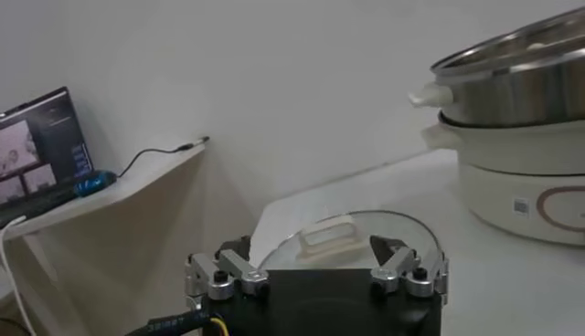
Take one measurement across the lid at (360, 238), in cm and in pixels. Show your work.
Real span ≈ 26.0 cm
Edges: (285, 240), (436, 238)
Span in pixels = √((436 − 285)² + (240 − 238)²) = 151 px
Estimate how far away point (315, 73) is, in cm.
69.7
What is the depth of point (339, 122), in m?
0.73
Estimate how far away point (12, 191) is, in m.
0.82
